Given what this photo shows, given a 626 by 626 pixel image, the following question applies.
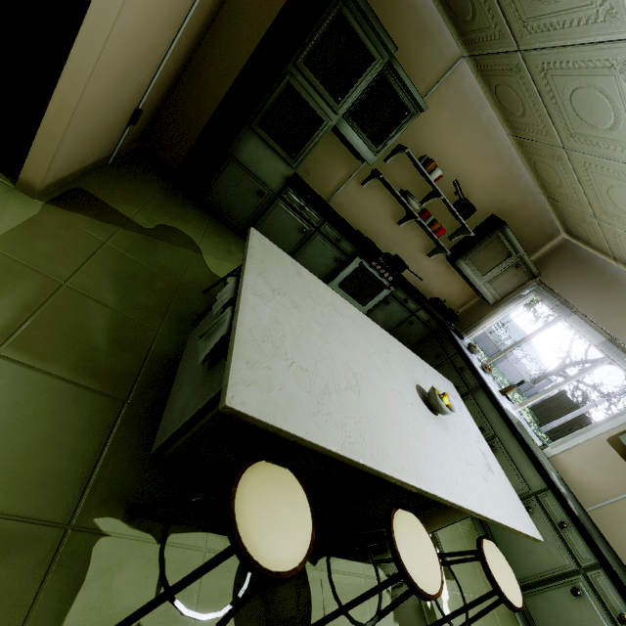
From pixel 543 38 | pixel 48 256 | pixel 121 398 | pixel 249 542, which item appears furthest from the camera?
pixel 543 38

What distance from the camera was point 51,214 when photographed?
1814mm

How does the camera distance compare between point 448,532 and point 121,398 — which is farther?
point 448,532

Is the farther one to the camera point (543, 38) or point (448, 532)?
point (448, 532)

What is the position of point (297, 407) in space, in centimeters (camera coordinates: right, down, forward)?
(-5, 29, 96)

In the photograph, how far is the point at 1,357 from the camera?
47.1 inches

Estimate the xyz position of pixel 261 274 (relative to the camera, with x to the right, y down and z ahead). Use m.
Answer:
(-0.23, -0.17, 1.38)

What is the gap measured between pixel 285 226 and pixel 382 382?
2.39 m

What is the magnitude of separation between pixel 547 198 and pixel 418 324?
2.25 metres

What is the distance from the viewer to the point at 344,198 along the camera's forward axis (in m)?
3.86

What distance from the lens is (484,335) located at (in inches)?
1053

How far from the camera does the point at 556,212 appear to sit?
409cm

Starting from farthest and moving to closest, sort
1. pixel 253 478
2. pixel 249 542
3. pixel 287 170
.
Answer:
pixel 287 170, pixel 253 478, pixel 249 542

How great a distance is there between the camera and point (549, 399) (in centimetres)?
2162

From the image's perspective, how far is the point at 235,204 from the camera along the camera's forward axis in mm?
3271

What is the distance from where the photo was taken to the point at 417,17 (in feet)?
9.59

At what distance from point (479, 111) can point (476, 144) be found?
0.33 meters

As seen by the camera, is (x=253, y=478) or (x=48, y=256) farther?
(x=48, y=256)

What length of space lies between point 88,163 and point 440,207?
375 cm

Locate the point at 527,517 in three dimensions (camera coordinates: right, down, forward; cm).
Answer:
(124, 119, 181)

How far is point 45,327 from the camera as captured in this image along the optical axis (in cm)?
138

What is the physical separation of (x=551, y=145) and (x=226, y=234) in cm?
333

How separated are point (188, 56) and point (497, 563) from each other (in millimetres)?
4219
